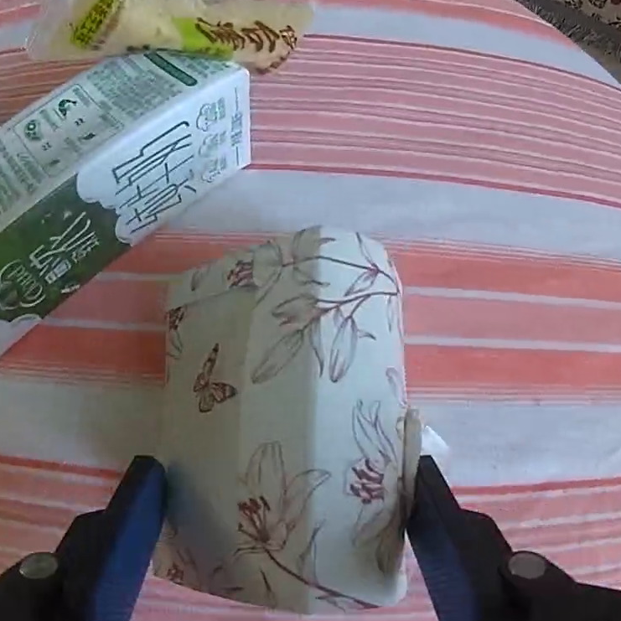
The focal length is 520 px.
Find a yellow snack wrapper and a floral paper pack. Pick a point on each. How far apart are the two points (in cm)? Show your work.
Yellow snack wrapper: at (157, 18), depth ≈ 10.9 cm
Floral paper pack: at (291, 411), depth ≈ 9.5 cm
Difference in the image plane ≈ 9.8 cm
Depth difference = 10.9 - 9.5 = 1.4 cm
Distance = √(difference in the image plane² + depth difference²) = √(9.8² + 1.4²) = 9.9 cm
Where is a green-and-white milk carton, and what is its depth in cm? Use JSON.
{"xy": [64, 219], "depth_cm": 11.9}
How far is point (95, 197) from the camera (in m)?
0.123
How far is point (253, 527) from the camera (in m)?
0.093
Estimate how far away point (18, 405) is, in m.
0.130
